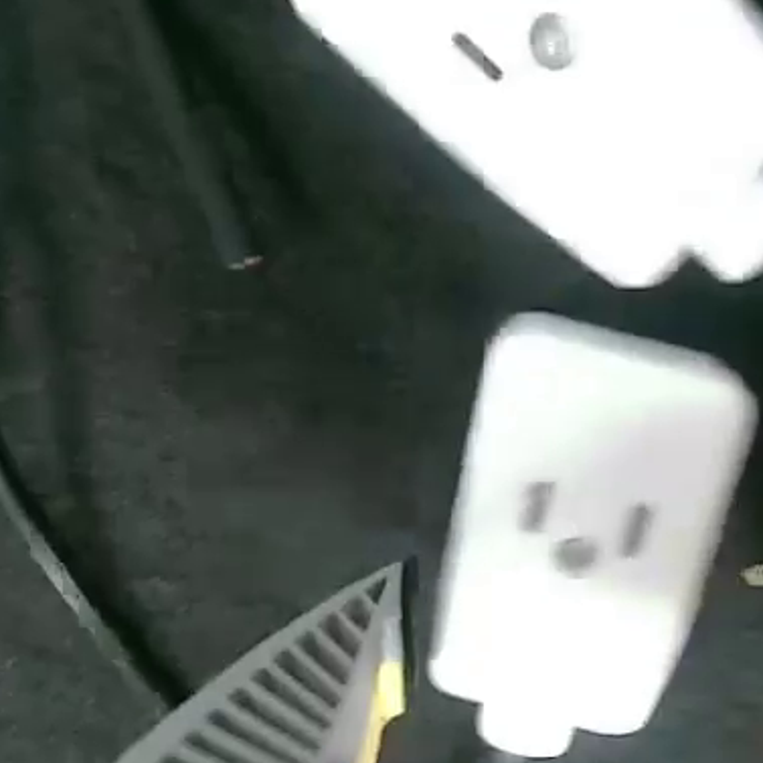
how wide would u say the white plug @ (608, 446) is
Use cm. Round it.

Somewhere near 4 cm.

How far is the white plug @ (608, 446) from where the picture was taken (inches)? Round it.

Close to 5 in.

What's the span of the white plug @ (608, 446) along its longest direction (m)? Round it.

Maybe 0.06 m.

